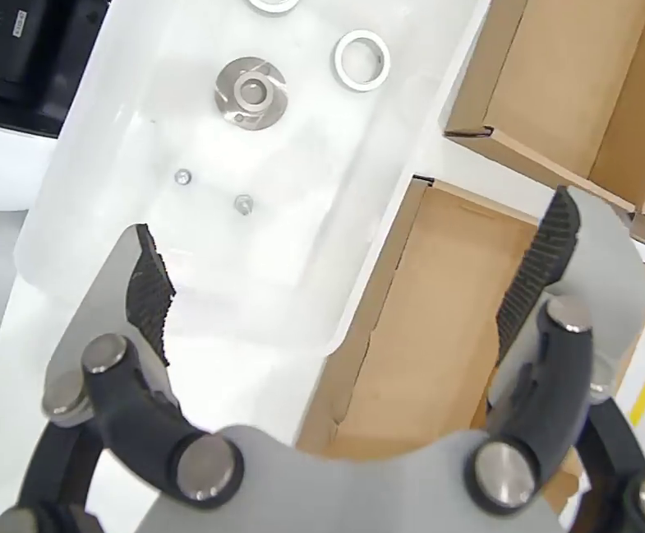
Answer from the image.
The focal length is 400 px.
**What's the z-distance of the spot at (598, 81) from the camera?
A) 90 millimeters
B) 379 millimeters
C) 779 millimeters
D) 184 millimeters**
B) 379 millimeters

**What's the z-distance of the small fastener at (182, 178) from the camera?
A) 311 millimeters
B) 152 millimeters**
A) 311 millimeters

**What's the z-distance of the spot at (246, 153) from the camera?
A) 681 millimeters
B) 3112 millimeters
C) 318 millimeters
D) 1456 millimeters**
C) 318 millimeters

